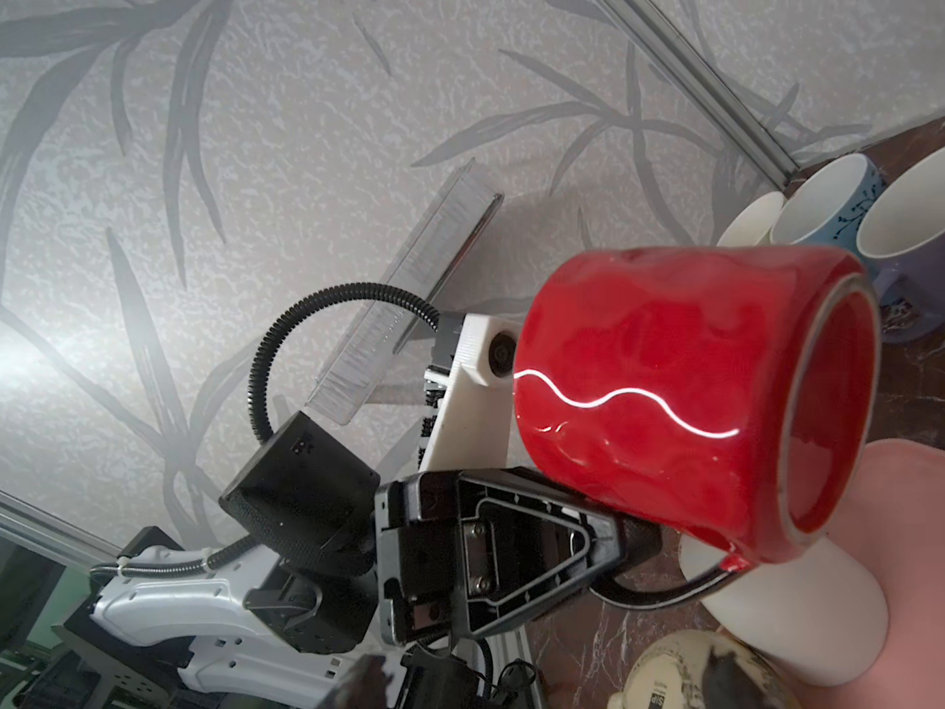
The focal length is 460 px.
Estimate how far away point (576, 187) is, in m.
0.68
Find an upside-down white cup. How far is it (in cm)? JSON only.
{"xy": [808, 615], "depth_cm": 25.4}
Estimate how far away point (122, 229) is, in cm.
59.1
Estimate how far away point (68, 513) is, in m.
0.65
